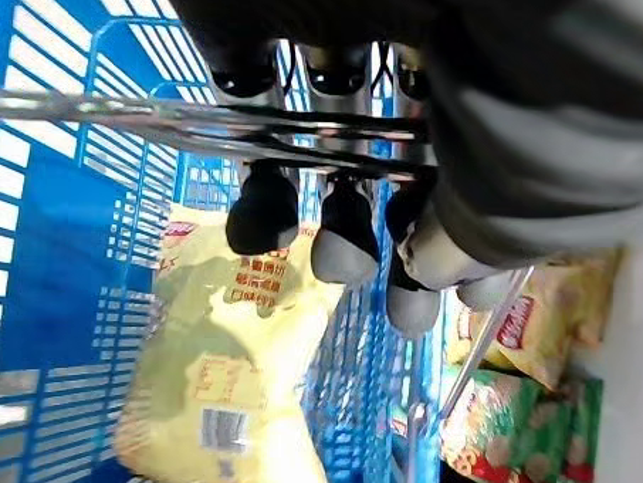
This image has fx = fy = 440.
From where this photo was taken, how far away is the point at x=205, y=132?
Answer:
12.0 cm
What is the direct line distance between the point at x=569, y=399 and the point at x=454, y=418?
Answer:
16.7 cm
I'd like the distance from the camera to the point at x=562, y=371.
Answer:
62.4 cm
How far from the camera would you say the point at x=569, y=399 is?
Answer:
58.0 cm
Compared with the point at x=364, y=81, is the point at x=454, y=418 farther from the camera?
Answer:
yes
